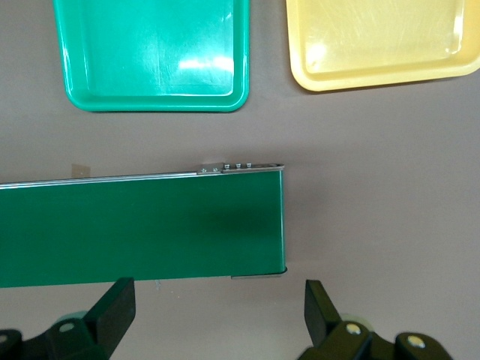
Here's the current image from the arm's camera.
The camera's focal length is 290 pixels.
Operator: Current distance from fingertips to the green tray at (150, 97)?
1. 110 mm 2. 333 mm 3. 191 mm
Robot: 2
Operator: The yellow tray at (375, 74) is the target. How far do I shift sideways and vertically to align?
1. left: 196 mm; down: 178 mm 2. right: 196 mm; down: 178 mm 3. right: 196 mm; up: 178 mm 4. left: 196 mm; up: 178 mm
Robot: 3
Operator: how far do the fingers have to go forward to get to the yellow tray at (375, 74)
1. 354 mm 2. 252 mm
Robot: 2
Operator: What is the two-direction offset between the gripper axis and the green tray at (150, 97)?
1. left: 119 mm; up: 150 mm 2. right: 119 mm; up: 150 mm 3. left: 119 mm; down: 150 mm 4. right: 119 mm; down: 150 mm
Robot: 1
